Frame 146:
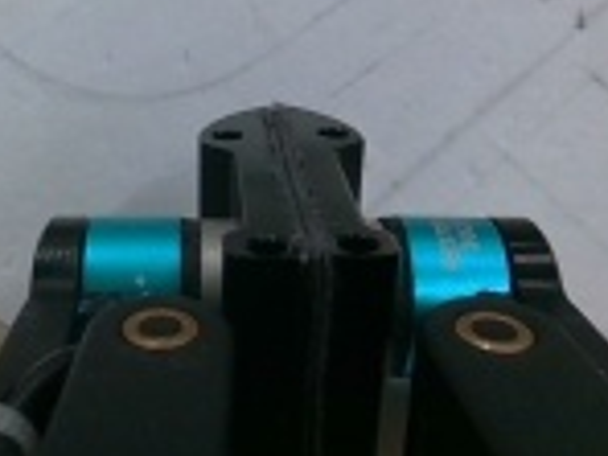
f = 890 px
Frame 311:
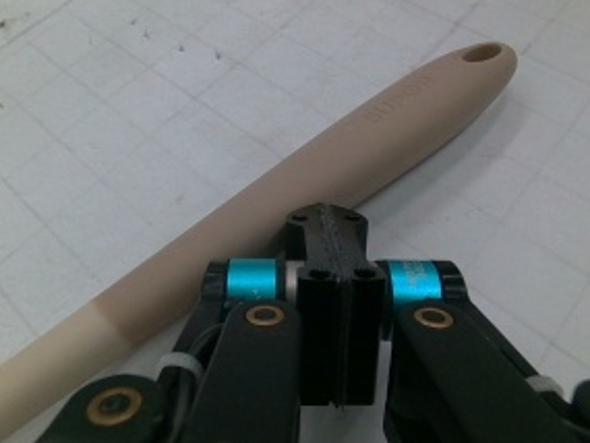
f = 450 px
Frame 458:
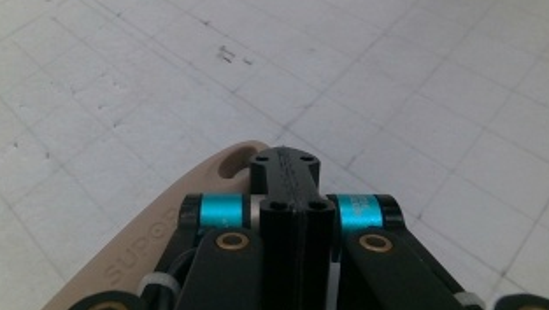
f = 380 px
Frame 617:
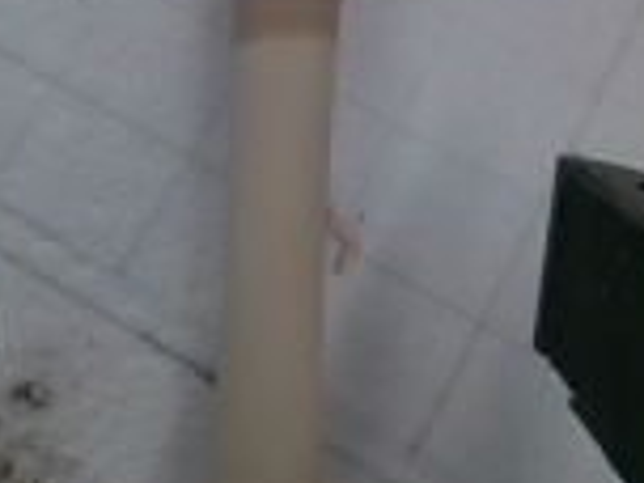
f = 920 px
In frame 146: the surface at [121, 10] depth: 125mm
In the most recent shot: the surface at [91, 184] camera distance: 133mm
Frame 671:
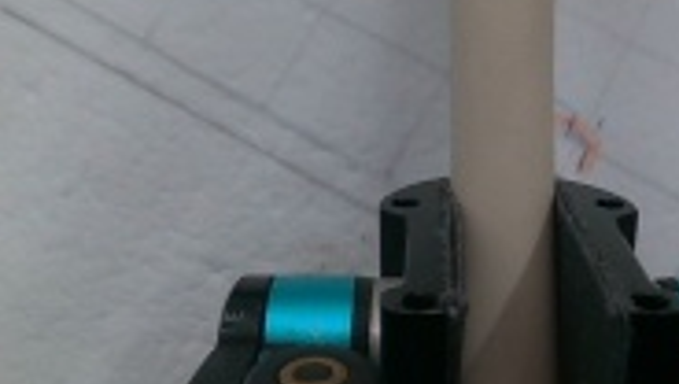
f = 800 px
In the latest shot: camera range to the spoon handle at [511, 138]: 93mm
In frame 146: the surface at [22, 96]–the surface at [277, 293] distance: 61mm
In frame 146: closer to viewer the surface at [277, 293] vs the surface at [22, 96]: the surface at [277, 293]
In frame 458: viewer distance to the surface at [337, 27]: 152mm
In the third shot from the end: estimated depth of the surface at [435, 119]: 127mm
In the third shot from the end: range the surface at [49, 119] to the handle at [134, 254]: 77mm
